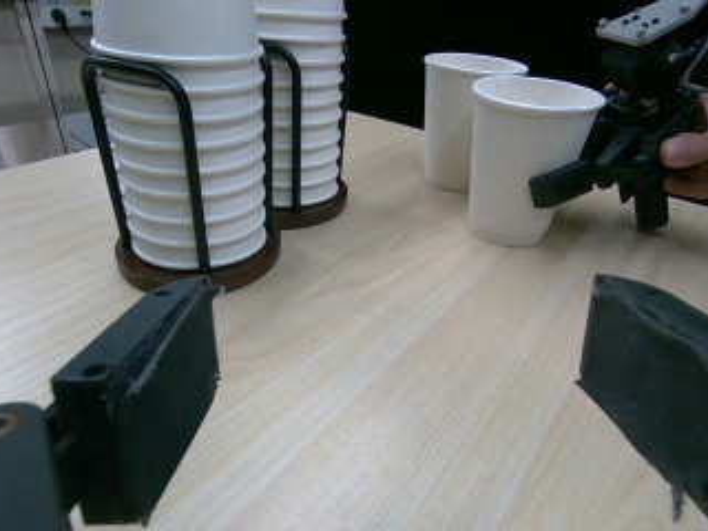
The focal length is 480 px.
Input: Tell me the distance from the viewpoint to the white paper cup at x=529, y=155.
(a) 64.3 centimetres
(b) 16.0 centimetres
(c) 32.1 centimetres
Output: c
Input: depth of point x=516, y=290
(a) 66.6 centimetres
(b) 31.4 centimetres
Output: b
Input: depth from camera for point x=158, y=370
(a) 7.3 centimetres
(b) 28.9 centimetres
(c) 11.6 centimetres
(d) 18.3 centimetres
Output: a
